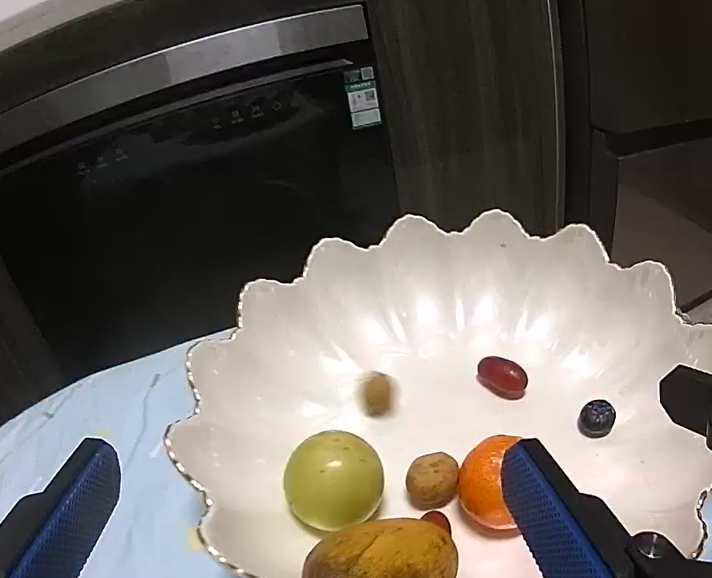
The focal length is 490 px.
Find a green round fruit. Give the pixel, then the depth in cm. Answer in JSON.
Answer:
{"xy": [334, 481], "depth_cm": 20.5}

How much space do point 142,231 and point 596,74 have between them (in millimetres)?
732

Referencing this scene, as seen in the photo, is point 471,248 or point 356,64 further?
point 356,64

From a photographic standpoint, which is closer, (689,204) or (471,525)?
(471,525)

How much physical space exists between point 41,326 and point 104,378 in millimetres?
405

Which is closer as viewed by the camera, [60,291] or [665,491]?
[665,491]

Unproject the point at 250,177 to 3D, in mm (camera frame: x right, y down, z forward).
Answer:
(-143, -154, 652)

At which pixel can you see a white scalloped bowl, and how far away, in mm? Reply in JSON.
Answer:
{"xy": [477, 259], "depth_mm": 339}

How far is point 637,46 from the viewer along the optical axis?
2.072 feet

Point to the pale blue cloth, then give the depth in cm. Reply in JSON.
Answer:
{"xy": [156, 563], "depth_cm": 21.7}

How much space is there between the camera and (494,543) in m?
0.20

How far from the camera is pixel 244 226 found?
68.4cm

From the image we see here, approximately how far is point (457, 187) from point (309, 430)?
57.8cm

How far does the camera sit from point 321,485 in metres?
0.20

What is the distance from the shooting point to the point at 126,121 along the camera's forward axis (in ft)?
1.82

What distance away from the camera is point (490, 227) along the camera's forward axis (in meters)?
0.34

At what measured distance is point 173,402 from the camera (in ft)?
1.05

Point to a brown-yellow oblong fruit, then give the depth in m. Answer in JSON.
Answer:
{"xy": [378, 571], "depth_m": 0.140}

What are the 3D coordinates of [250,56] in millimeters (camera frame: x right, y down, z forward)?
(-129, -299, 570)

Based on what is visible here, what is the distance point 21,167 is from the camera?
1.729 ft

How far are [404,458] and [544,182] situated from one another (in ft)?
2.30
